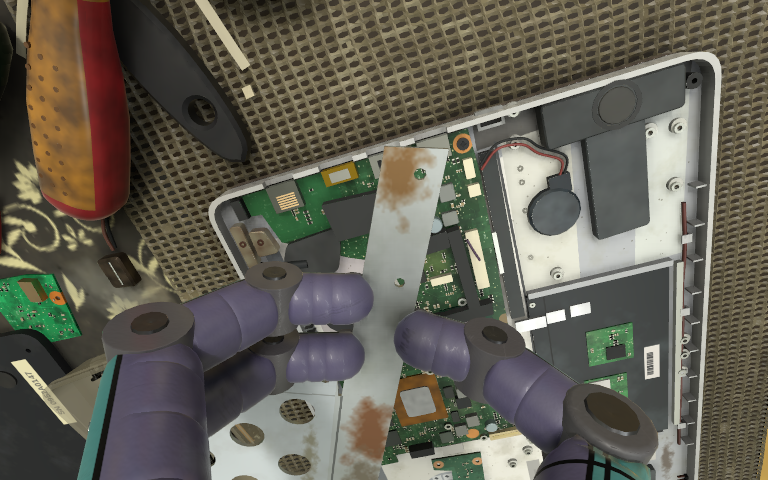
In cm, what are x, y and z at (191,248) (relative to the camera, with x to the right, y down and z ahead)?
(-9.3, 0.4, 18.7)

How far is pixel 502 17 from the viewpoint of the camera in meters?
0.14

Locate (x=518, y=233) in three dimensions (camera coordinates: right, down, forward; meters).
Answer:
(0.059, -0.003, 0.169)

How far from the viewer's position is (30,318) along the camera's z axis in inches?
8.02

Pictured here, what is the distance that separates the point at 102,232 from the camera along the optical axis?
0.18m

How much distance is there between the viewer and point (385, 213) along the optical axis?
7.4 centimetres

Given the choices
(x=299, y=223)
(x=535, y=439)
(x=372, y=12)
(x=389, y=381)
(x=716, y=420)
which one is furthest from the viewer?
(x=716, y=420)

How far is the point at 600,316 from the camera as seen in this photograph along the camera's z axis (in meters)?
0.18

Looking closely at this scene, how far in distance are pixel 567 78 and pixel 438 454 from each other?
0.21 metres

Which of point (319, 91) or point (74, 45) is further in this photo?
point (319, 91)

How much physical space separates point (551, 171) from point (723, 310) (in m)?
0.13

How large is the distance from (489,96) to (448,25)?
0.102 ft

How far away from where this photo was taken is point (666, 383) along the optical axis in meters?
0.20

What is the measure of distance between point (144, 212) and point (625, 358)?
245 millimetres

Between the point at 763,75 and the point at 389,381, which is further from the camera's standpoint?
the point at 763,75

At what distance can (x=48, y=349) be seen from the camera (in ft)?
0.68

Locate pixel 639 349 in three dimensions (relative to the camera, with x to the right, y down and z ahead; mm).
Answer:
(128, 55, 193)

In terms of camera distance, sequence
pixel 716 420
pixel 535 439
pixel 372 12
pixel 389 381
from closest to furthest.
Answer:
pixel 535 439 → pixel 389 381 → pixel 372 12 → pixel 716 420

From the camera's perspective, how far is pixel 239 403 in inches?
2.72

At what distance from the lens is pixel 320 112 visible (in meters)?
0.16

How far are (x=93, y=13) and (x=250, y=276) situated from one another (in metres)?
0.11

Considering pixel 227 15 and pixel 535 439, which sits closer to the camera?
pixel 535 439

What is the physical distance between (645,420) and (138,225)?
20.1 centimetres
